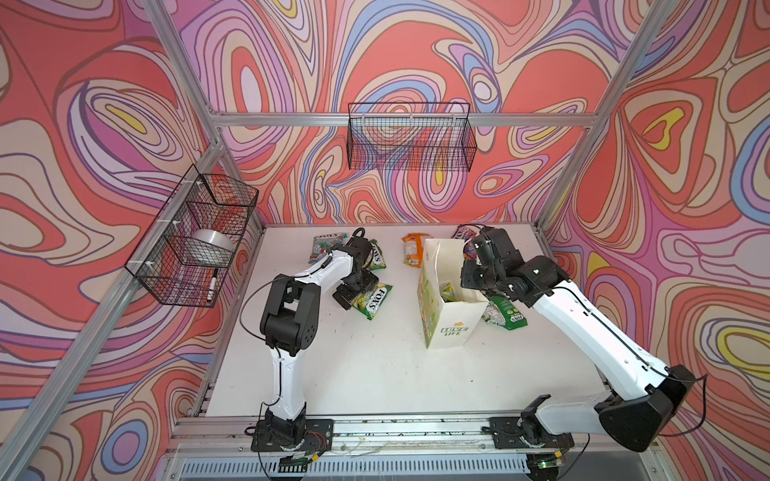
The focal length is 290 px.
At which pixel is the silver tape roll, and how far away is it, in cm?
(209, 241), 75.4 cm
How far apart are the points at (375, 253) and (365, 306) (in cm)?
22.7
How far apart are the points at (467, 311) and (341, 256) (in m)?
0.340
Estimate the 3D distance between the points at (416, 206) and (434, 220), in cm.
10.8
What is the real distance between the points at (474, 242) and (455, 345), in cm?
45.1
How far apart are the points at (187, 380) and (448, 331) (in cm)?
73.0
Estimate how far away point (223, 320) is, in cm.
100.1
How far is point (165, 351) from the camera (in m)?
0.741
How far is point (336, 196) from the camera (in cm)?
117.6
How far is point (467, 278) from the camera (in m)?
0.671
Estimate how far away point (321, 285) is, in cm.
59.1
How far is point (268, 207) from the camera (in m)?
1.203
